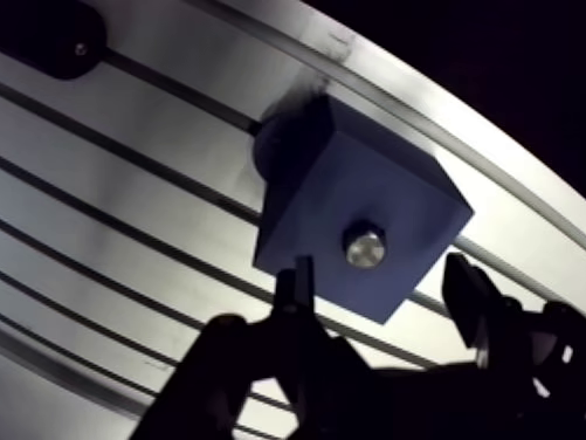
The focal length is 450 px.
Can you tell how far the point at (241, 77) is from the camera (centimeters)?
23.3 centimeters.
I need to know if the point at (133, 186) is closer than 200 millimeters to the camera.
No.
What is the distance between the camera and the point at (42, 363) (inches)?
13.5 inches.
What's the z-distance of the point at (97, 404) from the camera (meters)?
0.352 meters.
